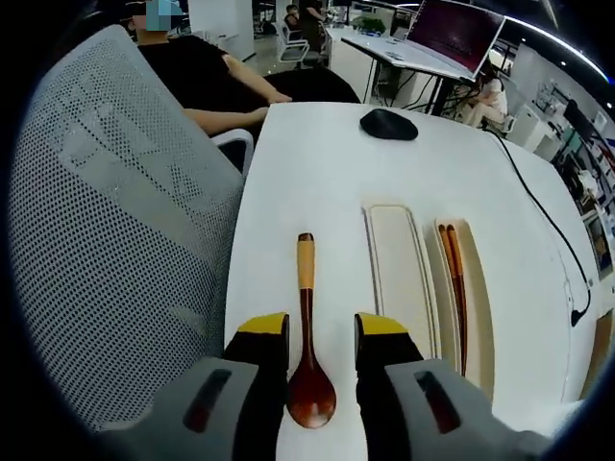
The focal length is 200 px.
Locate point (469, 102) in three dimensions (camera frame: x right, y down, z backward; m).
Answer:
(1.537, -1.242, -1.341)

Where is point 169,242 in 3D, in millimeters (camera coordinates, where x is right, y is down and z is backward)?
(-126, 15, -138)

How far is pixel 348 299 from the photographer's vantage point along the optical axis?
0.168 meters

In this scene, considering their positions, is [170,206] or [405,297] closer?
[170,206]

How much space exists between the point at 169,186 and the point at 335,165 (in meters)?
0.196

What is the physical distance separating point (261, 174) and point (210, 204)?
0.265 feet

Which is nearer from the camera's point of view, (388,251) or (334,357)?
(334,357)

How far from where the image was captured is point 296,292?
0.171m

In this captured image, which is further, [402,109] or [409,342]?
[402,109]

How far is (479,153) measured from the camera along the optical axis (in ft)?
1.015

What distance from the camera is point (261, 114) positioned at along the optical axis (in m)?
0.507

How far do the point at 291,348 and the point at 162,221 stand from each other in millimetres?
151

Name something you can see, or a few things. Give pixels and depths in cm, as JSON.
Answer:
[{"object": "chopsticks", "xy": [455, 278], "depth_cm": 16.9}, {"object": "table", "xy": [317, 174], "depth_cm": 24.6}, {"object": "whole spoon", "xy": [307, 357], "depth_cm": 13.6}, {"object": "case", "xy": [400, 263], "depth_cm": 18.5}]

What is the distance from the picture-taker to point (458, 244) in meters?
0.187

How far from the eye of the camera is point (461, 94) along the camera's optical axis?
4.521 feet

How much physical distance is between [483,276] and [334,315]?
0.517 feet

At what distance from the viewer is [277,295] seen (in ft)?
0.554

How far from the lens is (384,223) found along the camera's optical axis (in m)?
0.209
